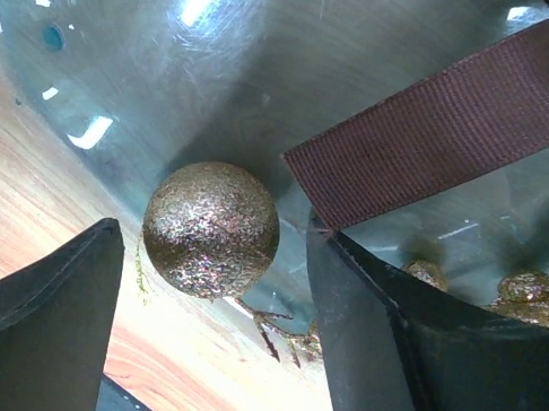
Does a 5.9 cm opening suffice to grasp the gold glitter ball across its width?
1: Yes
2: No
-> 1
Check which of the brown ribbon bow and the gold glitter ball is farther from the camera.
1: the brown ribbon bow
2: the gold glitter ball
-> 2
